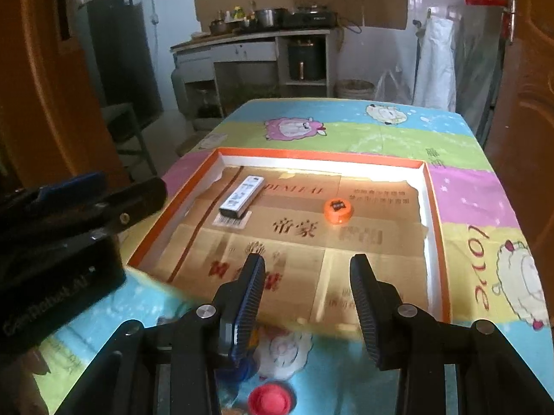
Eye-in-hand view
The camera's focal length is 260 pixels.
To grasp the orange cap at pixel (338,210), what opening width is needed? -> About 30 mm
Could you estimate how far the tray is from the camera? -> About 235 mm
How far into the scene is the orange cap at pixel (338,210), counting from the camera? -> About 278 mm
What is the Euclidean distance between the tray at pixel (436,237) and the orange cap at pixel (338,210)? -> About 106 mm
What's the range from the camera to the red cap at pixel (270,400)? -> About 146 mm
